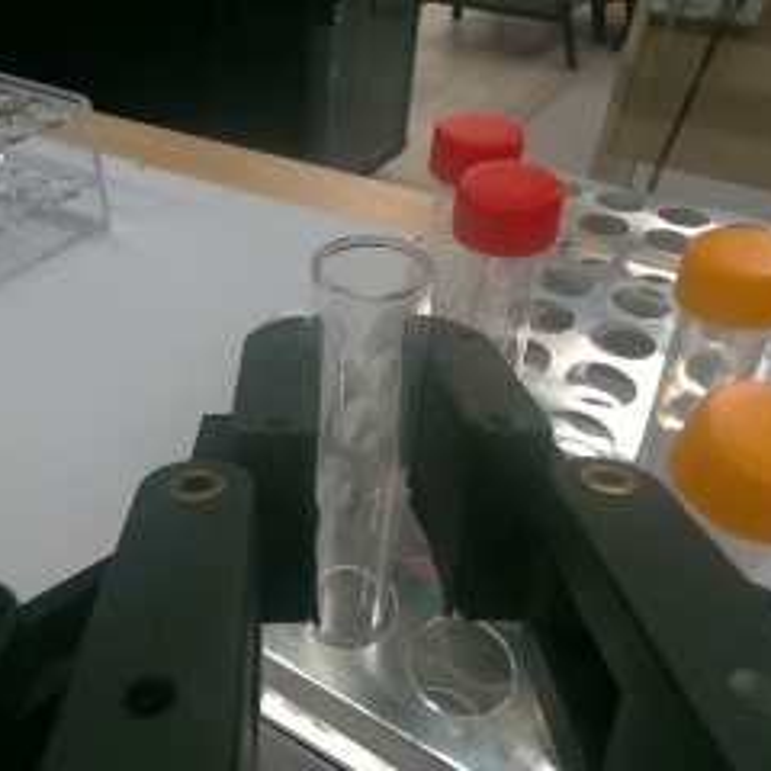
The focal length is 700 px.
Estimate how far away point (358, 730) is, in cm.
12.6
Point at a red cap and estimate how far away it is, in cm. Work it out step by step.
Position in the image: (509, 203)
Endpoints: (457, 208), (560, 208)
Apparent span = 560 - 457 = 103 px
Real span ≈ 1.9 cm
Depth = focal length · real span / apparent span = 700 · 1.9 / 103 = 12.9 cm
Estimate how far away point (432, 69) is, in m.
2.970
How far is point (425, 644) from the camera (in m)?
0.129
